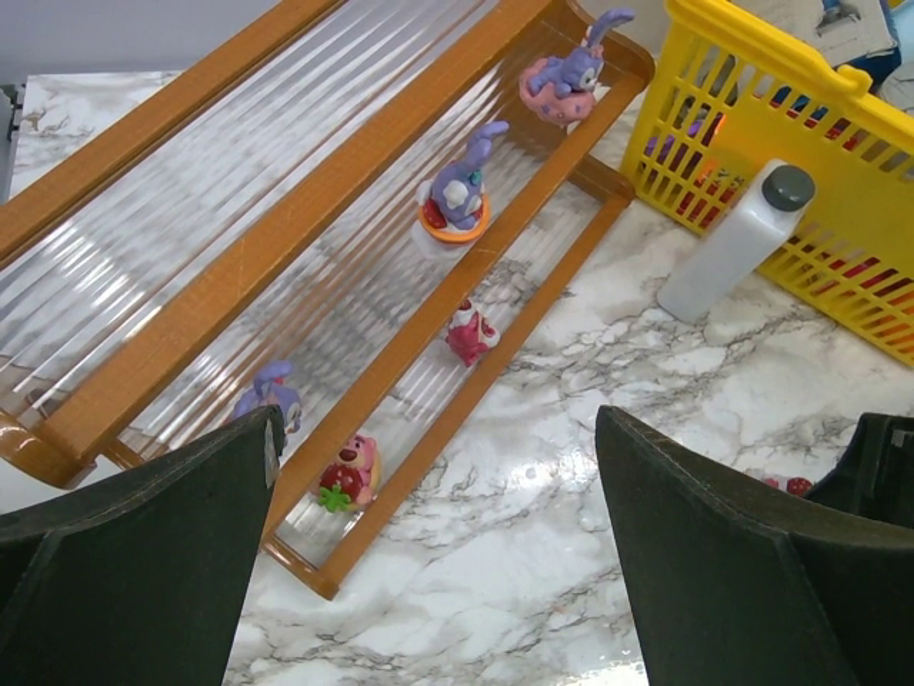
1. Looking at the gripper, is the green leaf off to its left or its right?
Left.
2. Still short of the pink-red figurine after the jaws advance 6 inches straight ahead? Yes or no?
Yes.
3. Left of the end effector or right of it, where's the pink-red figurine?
Right.
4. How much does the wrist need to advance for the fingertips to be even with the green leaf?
Approximately 3.9 inches.
